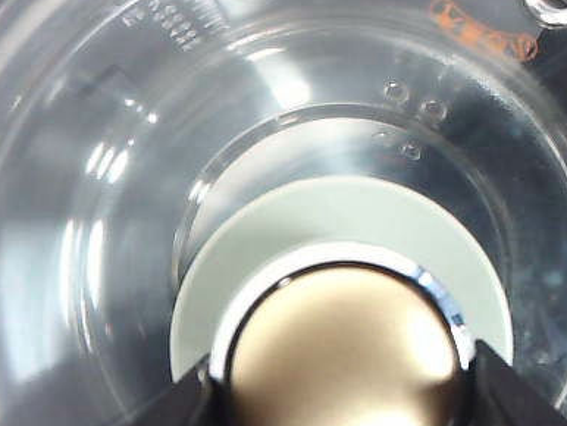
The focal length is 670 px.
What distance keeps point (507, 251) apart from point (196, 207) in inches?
4.79

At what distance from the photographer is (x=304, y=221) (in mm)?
141

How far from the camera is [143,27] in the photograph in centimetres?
19.2

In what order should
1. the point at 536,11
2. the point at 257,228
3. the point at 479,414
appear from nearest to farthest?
1. the point at 479,414
2. the point at 257,228
3. the point at 536,11

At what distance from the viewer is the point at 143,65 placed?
7.82 inches

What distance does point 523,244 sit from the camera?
253 millimetres

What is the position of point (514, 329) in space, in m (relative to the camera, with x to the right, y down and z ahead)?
(0.090, 0.046, 0.255)

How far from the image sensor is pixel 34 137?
0.194 metres

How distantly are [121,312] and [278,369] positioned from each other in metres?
0.144

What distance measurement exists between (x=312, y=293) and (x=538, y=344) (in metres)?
0.164

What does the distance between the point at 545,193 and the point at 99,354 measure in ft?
0.559

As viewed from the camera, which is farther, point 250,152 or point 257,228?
point 250,152

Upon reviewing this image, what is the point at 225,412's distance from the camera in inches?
4.56

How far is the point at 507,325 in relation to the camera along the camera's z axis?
144 millimetres

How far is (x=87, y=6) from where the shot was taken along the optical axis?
0.606ft

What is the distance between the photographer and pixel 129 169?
0.224m

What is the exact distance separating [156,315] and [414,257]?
0.473 ft

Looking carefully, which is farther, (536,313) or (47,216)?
(536,313)

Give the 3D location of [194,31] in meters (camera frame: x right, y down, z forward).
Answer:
(-0.025, -0.052, 0.196)

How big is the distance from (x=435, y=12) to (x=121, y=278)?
14.2 centimetres

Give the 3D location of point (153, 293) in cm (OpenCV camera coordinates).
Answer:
(-4.9, 3.0, 26.0)

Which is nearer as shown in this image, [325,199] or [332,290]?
[332,290]

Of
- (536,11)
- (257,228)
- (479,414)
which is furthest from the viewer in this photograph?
(536,11)
